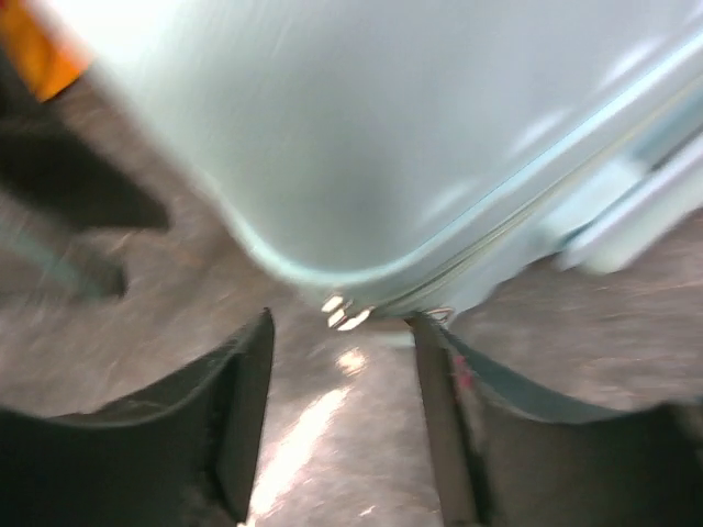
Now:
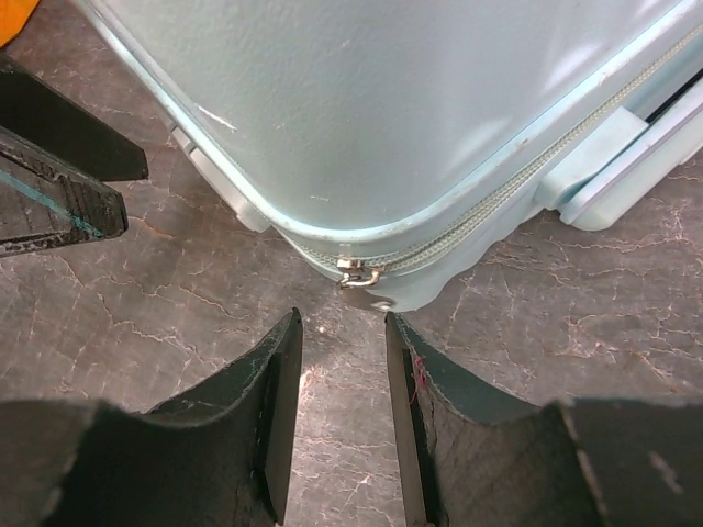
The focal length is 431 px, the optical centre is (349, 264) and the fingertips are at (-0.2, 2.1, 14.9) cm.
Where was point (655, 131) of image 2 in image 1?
[655, 179]
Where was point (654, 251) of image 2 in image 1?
[672, 294]
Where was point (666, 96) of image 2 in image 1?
[668, 147]
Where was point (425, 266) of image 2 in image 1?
[420, 305]
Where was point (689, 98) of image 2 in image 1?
[691, 147]
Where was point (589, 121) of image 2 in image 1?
[577, 173]
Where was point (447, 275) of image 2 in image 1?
[451, 311]
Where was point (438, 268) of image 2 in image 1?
[435, 306]
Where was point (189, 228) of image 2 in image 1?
[216, 257]
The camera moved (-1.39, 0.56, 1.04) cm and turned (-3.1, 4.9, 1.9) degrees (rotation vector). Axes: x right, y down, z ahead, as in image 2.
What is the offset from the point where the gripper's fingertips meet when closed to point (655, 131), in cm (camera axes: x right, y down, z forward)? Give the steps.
Same point in image 1: (655, 179)
Lens distortion: small
Without the rotation = (655, 179) rotated by (3.1, -4.9, -1.9) degrees = (603, 151)
Shift in x = 603 − 655 = -52 px
Pixels from centre = 603 − 349 = 254 px
Depth = (focal length × move right − pixels from centre × move ahead) / shift = (431 × (-1.39) − 254 × 1.04) / (-52) = (-599.09 − 264.16) / (-52) = -863.25 / (-52) = 16.6 cm
Right of the camera ≈ 12.0 cm
Down from the camera ≈ -5.2 cm
Offset = (right, down, depth) − fingertips = (12.0, -5.2, 16.6) − (-0.2, 2.1, 14.9) = (12.2, -7.3, 1.7) cm
Between the fingers? no
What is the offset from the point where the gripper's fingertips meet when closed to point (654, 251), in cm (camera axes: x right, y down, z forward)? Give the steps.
Same point in image 1: (672, 294)
Lens distortion: small
Without the rotation = (672, 294) rotated by (3.1, -4.9, -1.9) degrees = (618, 260)
Shift in x = 618 − 654 = -36 px
Pixels from centre = 618 − 349 = 269 px
Depth = (focal length × move right − pixels from centre × move ahead) / shift = (431 × (-1.39) − 269 × 1.04) / (-36) = (-599.09 − 279.76) / (-36) = -878.85 / (-36) = 24.4 cm
Right of the camera ≈ 17.5 cm
Down from the camera ≈ -0.7 cm
Offset = (right, down, depth) − fingertips = (17.5, -0.7, 24.4) − (-0.2, 2.1, 14.9) = (17.7, -2.8, 9.5) cm
Between the fingers? no
